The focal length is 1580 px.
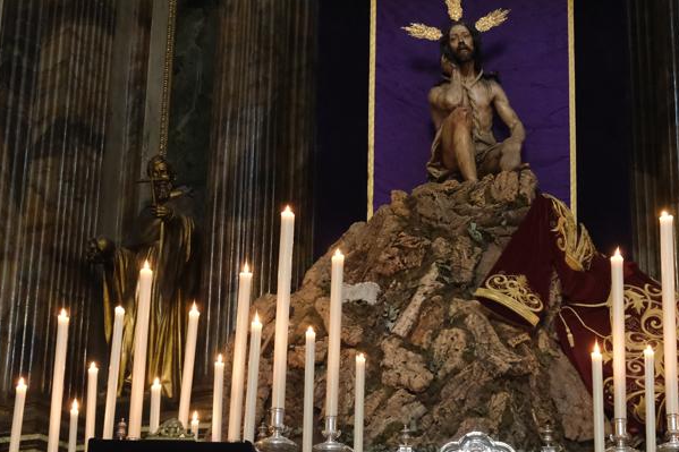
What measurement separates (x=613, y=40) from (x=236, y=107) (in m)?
3.01

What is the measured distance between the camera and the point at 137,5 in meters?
14.2

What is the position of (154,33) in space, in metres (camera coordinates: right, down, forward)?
(-1.65, -1.72, 14.21)

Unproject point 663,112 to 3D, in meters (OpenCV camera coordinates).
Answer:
(2.54, -0.89, 12.35)

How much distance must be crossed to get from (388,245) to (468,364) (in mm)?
1332

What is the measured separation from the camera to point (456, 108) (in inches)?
457

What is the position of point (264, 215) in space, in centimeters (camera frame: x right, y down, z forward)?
(-58, -8, 1235)

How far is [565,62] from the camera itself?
488 inches

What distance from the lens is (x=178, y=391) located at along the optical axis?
12.1 m

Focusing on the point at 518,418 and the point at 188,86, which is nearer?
the point at 518,418

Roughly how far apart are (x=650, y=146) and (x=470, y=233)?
4.24 meters

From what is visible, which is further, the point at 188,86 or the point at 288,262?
the point at 188,86

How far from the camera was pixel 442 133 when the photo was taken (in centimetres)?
1158

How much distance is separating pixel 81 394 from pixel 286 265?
6.33 metres

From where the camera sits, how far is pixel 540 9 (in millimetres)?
12528

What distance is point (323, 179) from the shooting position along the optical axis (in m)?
12.2

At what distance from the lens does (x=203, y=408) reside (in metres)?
11.4

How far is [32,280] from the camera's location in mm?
12270

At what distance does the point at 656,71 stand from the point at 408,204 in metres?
3.93

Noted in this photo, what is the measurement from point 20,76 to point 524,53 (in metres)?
4.05

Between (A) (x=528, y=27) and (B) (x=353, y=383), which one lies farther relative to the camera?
(A) (x=528, y=27)

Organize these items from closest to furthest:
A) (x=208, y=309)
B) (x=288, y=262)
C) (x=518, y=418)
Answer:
(x=288, y=262), (x=518, y=418), (x=208, y=309)

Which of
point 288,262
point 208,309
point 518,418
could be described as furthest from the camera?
point 208,309
